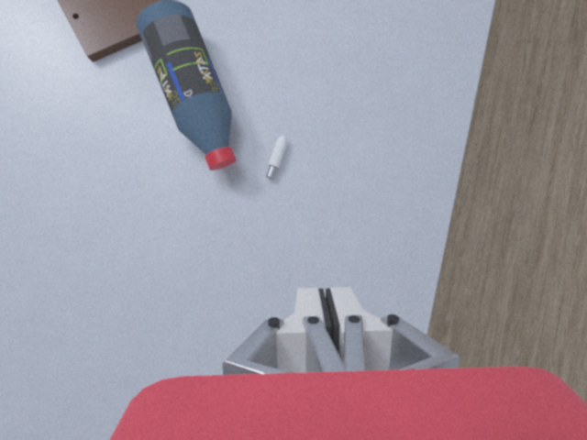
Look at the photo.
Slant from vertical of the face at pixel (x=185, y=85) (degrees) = 82
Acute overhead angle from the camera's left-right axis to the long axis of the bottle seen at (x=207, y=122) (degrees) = 68
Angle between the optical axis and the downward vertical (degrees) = 6
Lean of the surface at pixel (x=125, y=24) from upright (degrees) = 90
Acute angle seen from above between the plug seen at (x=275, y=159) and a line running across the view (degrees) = 71
